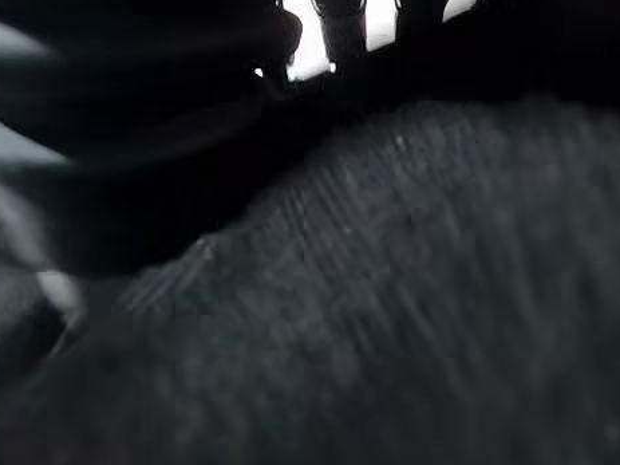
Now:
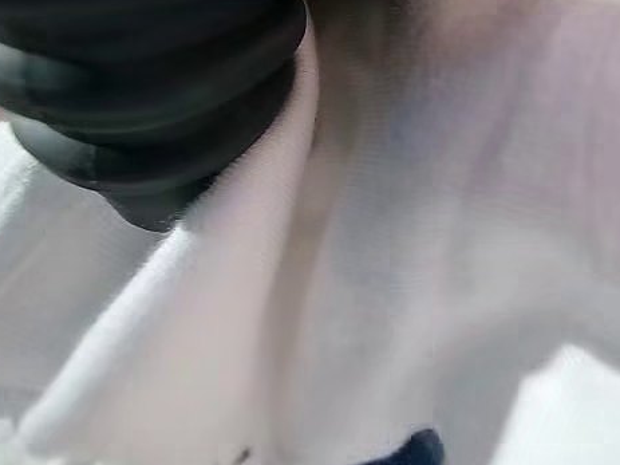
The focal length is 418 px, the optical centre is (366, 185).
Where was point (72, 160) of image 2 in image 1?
moved
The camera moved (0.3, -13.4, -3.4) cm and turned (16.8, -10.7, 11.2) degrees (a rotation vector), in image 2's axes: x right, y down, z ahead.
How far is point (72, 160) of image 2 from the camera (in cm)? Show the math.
Same point in image 1: it moved, so can't triangulate
Estimated depth ≈ 7.8 cm
